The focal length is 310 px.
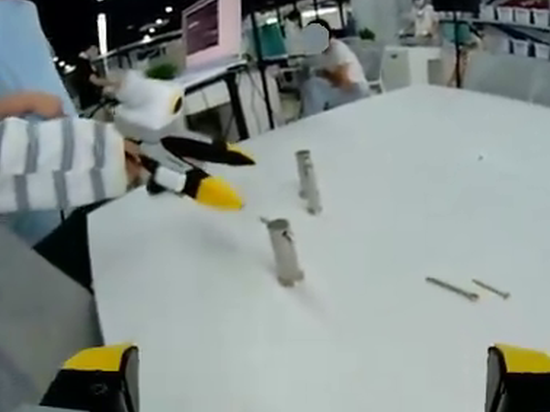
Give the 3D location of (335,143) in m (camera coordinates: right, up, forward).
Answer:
(0.118, 0.124, 0.591)

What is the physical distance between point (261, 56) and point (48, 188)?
1826mm

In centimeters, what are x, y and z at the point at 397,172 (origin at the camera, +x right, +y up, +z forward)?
(18.5, 5.2, 43.9)

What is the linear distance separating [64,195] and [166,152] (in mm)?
144

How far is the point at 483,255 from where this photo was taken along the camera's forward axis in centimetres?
25.4

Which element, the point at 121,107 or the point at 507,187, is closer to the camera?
the point at 121,107

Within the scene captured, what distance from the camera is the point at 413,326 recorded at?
0.696 feet

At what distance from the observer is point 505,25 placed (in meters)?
3.150

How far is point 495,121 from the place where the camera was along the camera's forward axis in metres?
0.576

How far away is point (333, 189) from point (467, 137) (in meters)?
0.328

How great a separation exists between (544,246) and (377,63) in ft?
9.159

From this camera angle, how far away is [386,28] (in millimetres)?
4533

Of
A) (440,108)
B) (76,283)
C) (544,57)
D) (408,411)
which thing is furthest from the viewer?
(544,57)

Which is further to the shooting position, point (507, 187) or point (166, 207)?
point (166, 207)

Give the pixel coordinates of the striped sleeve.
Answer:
(26, 163)

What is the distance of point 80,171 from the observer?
311 mm

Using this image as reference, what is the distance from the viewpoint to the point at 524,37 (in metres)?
2.976

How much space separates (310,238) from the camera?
34.5cm
